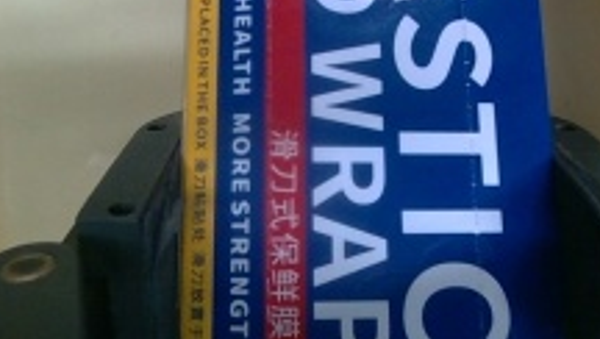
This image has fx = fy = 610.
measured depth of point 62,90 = 219 millimetres
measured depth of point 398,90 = 84 millimetres
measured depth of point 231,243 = 82 millimetres
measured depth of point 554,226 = 86 millimetres
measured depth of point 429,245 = 83 millimetres
